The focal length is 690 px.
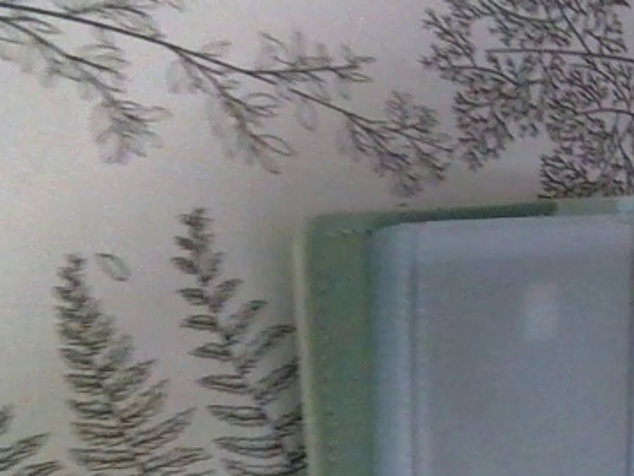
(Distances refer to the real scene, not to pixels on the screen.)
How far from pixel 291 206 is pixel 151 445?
1.81 inches

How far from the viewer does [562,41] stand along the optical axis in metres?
0.142

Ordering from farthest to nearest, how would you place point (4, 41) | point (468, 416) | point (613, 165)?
point (613, 165)
point (468, 416)
point (4, 41)

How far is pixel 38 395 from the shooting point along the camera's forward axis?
10.7 cm

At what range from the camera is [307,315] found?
0.392ft

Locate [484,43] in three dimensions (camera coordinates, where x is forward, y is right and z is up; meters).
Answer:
(0.135, 0.033, 0.038)

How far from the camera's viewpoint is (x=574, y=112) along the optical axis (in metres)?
0.144

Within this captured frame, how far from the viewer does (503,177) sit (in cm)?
13.8

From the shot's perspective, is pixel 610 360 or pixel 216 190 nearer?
pixel 216 190

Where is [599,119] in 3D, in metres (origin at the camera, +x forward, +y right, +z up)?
(0.146, 0.061, 0.026)

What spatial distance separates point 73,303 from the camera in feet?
0.356

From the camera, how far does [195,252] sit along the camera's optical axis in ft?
0.378

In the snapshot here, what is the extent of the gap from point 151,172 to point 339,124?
3.3 cm

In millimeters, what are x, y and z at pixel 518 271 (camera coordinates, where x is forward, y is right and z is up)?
(132, 39, -7)

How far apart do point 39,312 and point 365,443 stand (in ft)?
0.194

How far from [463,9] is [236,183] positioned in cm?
5.6

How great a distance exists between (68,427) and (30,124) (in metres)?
0.045

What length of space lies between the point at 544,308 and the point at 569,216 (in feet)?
0.066

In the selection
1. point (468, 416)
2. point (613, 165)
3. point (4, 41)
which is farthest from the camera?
point (613, 165)

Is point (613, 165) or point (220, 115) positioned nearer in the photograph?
point (220, 115)

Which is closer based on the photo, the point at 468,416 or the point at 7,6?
the point at 7,6

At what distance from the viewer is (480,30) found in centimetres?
13.4

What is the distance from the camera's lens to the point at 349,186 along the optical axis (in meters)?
0.125
